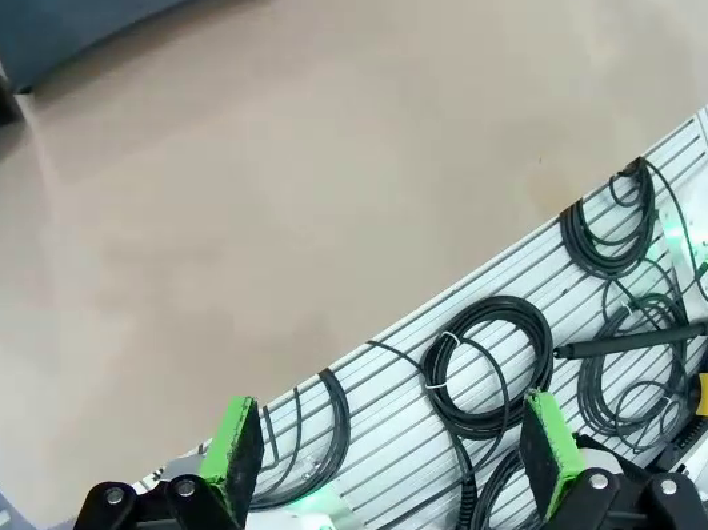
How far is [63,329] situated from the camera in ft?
1.10

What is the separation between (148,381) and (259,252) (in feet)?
0.46

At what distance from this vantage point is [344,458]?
555 mm

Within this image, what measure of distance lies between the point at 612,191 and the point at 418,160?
0.35 m

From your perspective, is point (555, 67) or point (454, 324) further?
point (454, 324)

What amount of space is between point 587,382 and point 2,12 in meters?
0.77

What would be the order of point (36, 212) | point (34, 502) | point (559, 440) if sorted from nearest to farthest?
point (559, 440), point (36, 212), point (34, 502)

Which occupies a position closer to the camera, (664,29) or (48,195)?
(48,195)

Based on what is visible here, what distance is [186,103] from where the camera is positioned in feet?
1.10

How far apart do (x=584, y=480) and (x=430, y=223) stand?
12.29 inches

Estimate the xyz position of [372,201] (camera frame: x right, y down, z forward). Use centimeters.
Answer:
(1.5, -5.0, 37.8)

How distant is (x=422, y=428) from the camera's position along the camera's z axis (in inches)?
22.42

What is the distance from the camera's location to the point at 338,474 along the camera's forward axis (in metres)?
0.56

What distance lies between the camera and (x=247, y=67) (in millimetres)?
343

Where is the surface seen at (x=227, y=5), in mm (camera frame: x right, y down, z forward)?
(-101, -203, 332)

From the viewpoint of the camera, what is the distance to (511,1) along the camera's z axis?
1.247 feet

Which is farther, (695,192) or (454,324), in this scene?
(695,192)

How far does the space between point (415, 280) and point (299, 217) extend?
0.354 feet

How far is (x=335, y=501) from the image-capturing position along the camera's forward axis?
55.2 centimetres

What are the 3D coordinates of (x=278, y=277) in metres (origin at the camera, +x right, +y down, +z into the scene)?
(-0.059, 0.010, 0.369)

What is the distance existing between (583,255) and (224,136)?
0.47m

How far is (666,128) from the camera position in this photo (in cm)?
43.4

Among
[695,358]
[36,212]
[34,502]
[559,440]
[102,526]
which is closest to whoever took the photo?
[102,526]
